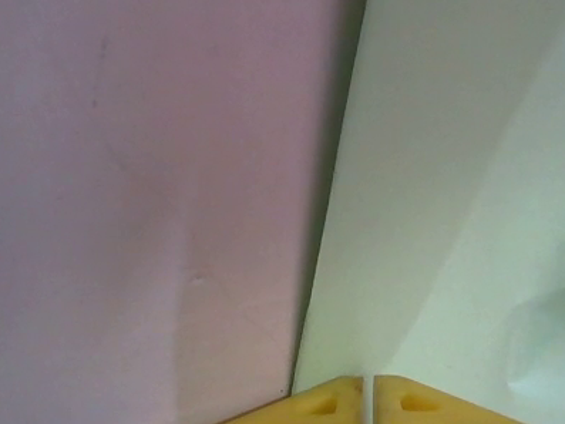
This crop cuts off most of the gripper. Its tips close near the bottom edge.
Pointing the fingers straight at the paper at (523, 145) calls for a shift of 1.2 inches right and 1.3 inches up.
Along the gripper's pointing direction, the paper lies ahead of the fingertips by 1.3 inches.
